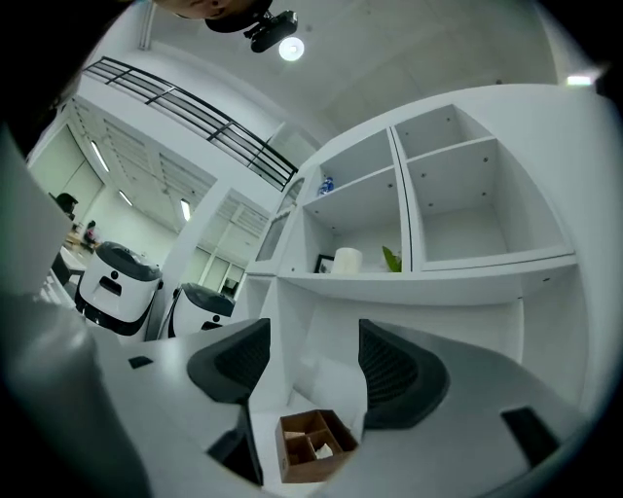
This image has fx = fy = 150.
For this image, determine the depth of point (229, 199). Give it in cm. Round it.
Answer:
228 centimeters
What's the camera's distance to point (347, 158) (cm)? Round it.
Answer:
66 centimeters
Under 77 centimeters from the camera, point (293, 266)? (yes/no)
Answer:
Yes
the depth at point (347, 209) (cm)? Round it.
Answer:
56 centimeters
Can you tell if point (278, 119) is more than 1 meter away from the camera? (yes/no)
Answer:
Yes
